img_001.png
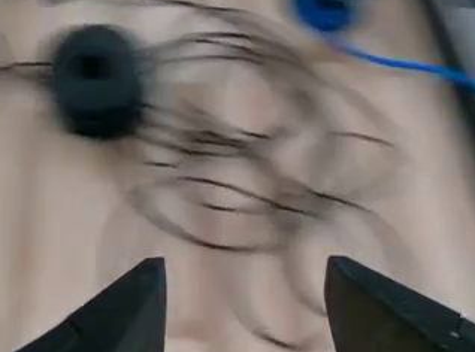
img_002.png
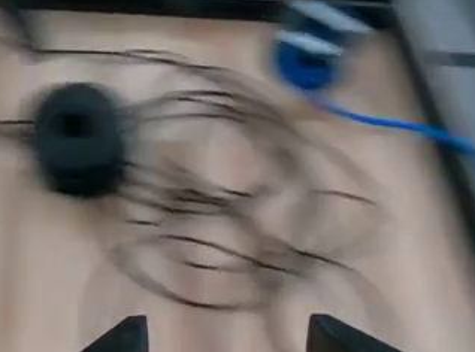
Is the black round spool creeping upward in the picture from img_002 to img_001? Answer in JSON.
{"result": "yes"}

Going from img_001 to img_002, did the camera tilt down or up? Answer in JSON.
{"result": "up"}

